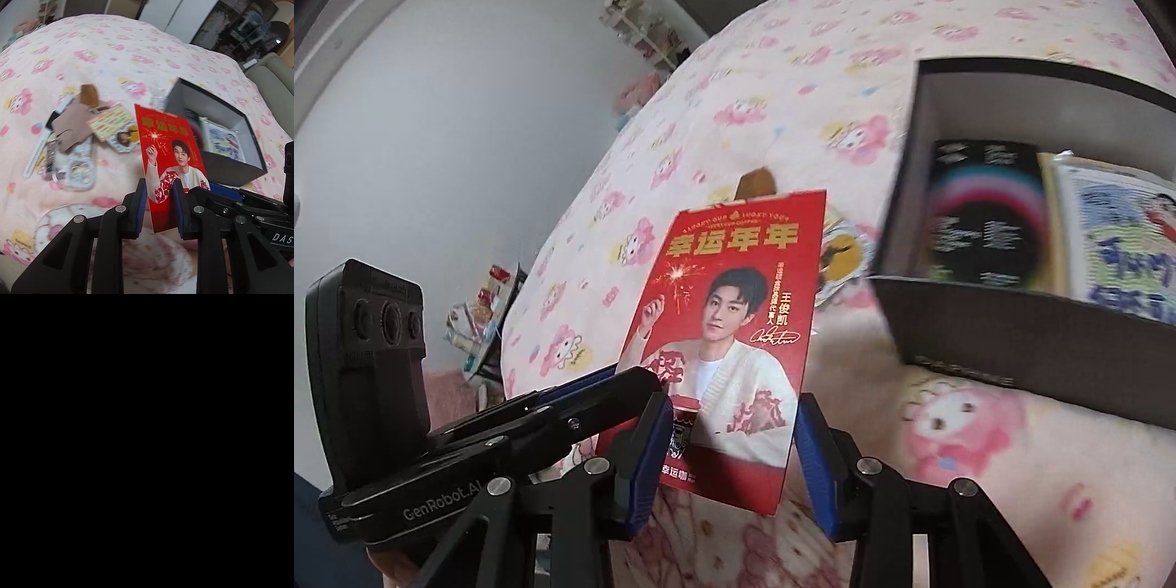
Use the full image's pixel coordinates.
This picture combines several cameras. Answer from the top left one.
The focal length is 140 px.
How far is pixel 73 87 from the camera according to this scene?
0.32 metres

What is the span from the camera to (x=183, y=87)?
36.7cm

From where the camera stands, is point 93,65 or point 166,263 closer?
point 166,263

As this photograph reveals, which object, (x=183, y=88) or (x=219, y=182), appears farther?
(x=183, y=88)

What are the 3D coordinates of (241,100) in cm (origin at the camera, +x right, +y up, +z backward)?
(55.4, 28.0, -65.8)

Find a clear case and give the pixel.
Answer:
[79,172]

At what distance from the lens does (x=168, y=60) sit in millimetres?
594

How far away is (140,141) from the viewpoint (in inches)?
5.20

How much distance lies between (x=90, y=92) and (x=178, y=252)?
0.40 metres

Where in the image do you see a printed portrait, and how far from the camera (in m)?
(171, 158), 0.140 m

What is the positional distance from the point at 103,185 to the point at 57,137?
0.393 ft

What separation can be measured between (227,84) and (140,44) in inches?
23.33

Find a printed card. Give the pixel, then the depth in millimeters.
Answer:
(110, 122), 283 millimeters

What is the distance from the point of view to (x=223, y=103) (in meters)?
0.39

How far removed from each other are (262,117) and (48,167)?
929 mm

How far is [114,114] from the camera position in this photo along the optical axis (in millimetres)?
300

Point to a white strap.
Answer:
(36, 154)

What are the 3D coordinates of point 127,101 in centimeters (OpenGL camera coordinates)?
(-5.5, 12.7, -36.9)

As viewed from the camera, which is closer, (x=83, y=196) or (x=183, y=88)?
(x=83, y=196)

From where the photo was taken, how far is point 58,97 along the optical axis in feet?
0.94

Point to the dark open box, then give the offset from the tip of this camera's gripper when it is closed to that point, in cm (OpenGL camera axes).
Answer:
(228, 165), offset (16.0, -0.4, -12.7)

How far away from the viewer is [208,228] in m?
0.06
